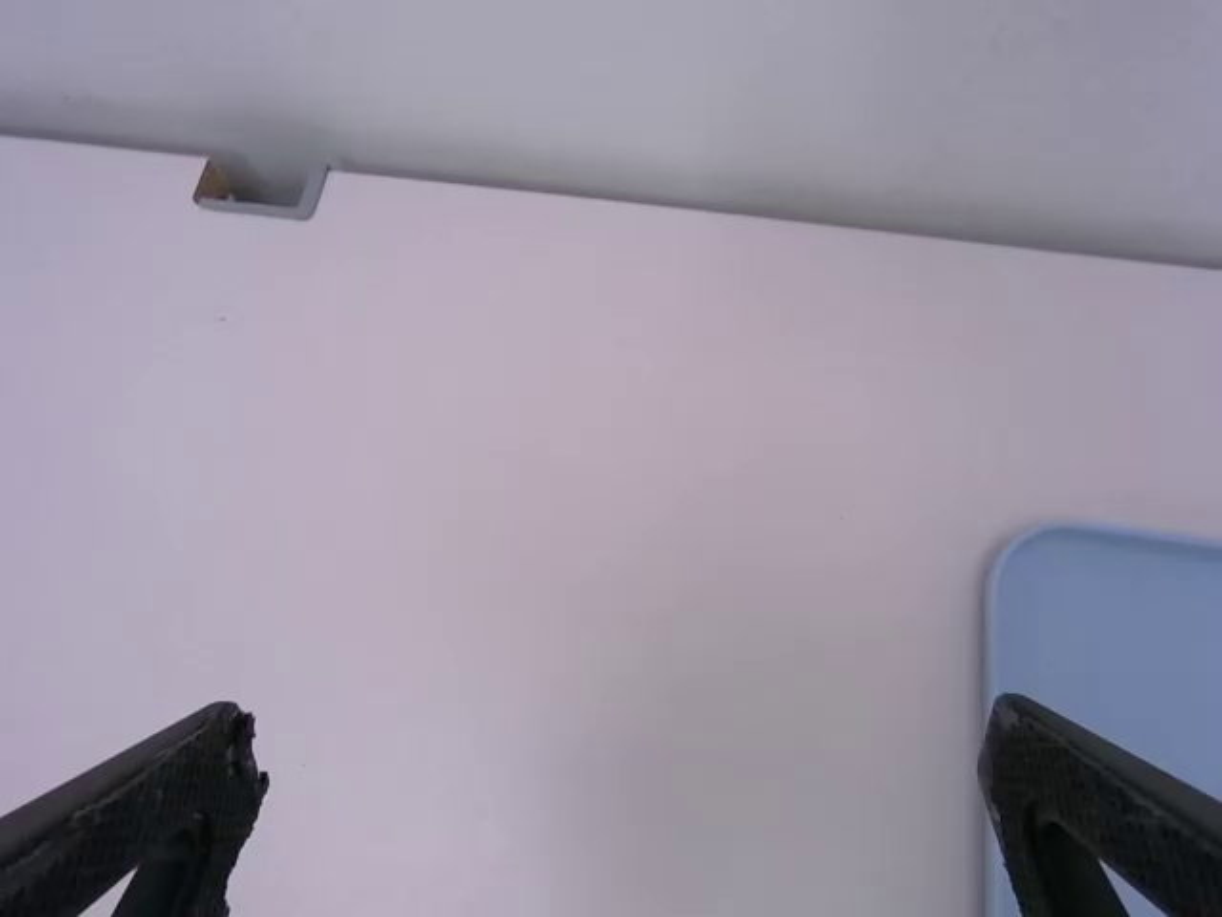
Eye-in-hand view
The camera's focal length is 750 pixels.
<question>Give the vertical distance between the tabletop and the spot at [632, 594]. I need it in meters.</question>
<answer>0.000 m</answer>
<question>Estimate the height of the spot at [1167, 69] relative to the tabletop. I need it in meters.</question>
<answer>0.081 m</answer>
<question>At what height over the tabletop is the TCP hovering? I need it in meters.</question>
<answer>0.203 m</answer>
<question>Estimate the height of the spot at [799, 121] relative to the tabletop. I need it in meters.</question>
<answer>0.039 m</answer>
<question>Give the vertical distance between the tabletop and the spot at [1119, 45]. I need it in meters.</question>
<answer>0.089 m</answer>
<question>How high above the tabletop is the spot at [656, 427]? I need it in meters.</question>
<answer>0.000 m</answer>
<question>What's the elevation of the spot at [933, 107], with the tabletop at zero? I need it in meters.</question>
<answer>0.054 m</answer>
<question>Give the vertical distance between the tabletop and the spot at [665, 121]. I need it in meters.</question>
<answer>0.031 m</answer>
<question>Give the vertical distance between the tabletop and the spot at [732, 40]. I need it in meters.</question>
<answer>0.076 m</answer>
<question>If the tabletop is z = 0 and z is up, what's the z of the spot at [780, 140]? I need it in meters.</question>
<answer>0.027 m</answer>
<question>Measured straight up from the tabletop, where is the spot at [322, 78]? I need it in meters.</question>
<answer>0.036 m</answer>
